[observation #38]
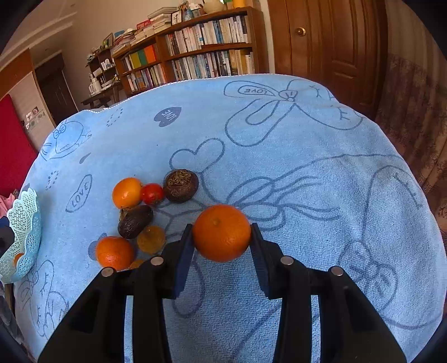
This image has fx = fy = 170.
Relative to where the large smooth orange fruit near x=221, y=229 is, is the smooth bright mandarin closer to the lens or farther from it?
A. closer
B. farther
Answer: B
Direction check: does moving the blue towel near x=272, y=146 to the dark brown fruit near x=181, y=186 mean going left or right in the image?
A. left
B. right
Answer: A
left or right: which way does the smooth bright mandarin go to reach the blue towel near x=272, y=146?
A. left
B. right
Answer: B
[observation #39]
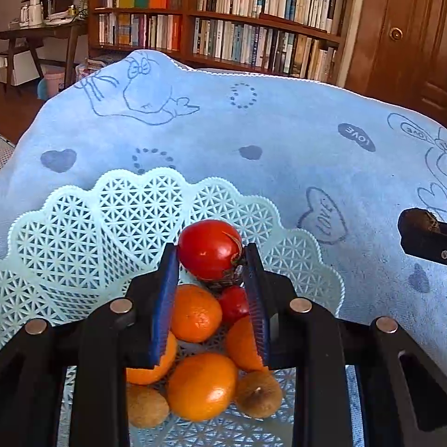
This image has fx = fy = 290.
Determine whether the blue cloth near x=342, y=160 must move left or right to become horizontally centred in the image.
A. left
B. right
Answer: A
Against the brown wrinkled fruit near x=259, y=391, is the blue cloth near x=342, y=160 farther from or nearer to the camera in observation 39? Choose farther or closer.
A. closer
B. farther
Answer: B
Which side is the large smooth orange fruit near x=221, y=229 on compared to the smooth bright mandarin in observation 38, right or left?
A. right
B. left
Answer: A
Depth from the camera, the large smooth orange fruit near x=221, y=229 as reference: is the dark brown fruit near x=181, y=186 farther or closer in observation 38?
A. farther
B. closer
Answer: A
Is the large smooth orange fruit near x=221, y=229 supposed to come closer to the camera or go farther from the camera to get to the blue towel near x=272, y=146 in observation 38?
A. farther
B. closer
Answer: A
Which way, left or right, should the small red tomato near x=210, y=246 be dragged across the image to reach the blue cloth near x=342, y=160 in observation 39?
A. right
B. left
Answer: A
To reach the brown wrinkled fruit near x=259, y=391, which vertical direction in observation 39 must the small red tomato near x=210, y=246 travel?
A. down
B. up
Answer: A
